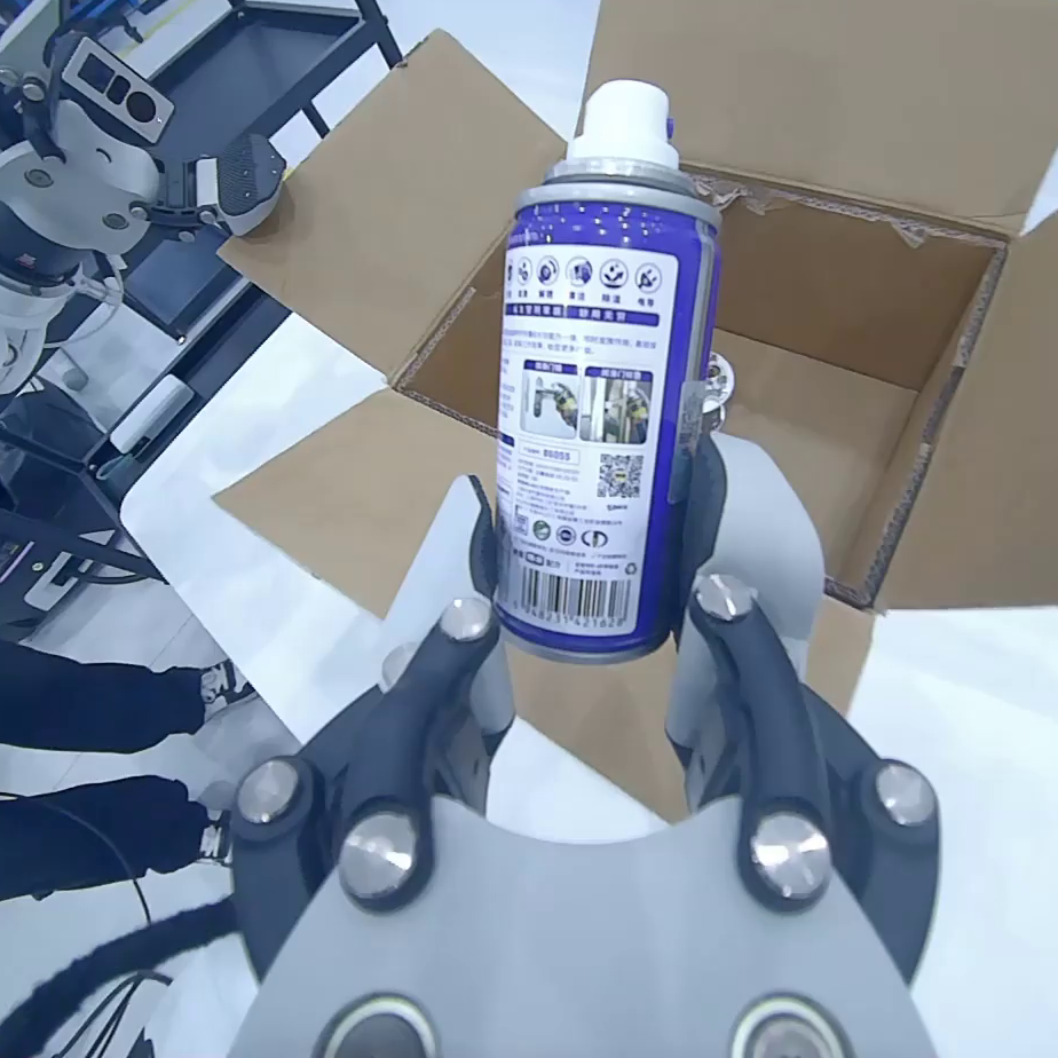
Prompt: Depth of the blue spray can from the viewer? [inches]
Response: 3.8

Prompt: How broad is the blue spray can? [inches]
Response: 1.5

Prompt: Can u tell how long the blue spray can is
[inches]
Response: 4.3

